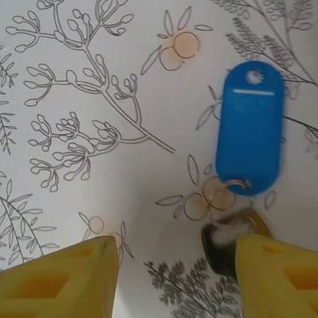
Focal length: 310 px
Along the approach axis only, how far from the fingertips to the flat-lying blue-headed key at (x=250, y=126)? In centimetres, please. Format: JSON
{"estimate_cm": 3.3}

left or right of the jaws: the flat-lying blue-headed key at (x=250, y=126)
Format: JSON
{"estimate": "right"}

